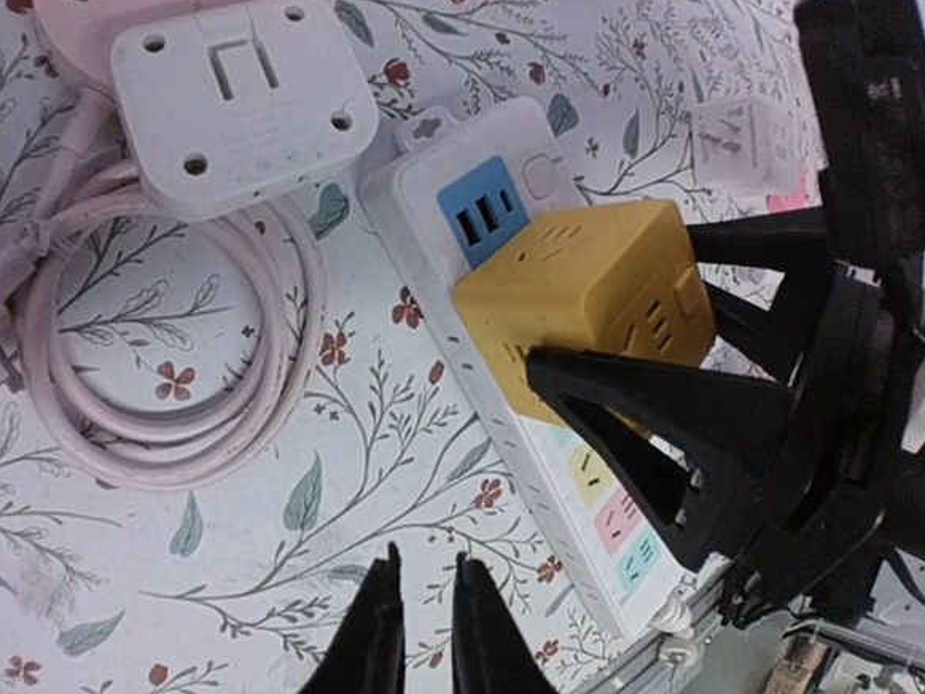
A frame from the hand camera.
Input: If someone wrongly assumed the strip near (535, 129) and the cube near (585, 304) were equally far from the camera, would they overestimate or underestimate how big the strip near (535, 129) is compared with the cube near (585, 304)?
1. underestimate 2. overestimate
Output: 1.
Input: Which way should the white adapter near (233, 89) be pushed to move it toward the nearest side edge of the photo, left or right?
1. right 2. left
Output: 2.
Input: Ranked by vertical place in the image, with rank 1 nearest the top edge, which of the cube near (585, 304) or the white adapter near (233, 89) has the higher-numbered rank?
1. the white adapter 2. the cube
Output: 2.
Input: If you kept only the pixel columns with index below width / 2, would the white adapter near (233, 89) still be visible?
1. no 2. yes
Output: 2.
Input: Using screen coordinates where y increases downward, is the dy needed to move a cursor from the cube near (585, 304) to the white adapter near (233, 89) positive or negative?
1. negative 2. positive
Output: 1.
